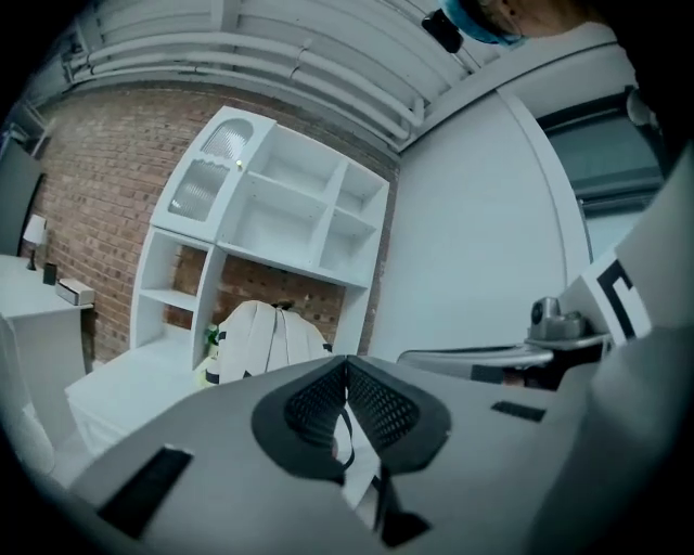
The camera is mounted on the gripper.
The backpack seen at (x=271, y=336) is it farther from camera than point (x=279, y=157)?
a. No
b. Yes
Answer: a
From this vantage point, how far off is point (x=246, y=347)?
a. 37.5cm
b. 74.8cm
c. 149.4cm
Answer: a
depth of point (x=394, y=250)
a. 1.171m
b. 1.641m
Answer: a
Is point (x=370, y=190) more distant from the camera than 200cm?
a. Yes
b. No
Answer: b
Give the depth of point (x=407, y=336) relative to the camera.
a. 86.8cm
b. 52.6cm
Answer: a
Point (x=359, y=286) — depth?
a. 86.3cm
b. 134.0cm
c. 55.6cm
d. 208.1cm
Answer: a
